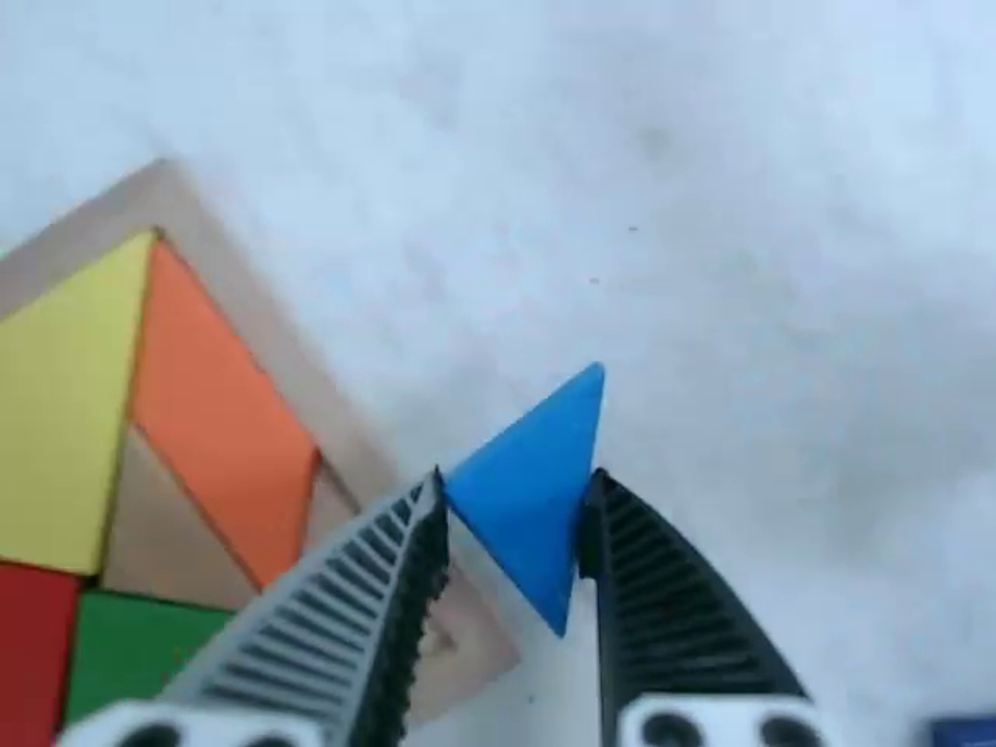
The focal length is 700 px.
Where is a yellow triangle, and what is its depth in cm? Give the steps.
Position in the image: (63, 405)
Opposite edges: (31, 563), (79, 272)
Size in the image = √((79 - 31)² + (563 - 272)²) = 295 px
True size ≈ 5.6 cm
Depth = focal length · true size / size in the image = 700 · 5.6 / 295 = 13.3 cm
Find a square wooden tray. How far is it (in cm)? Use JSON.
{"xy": [243, 312], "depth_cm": 13.6}
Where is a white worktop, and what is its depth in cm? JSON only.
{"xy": [747, 187], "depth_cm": 15.0}
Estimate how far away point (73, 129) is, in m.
0.141
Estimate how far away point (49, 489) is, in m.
0.134
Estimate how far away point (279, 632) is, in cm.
8.8
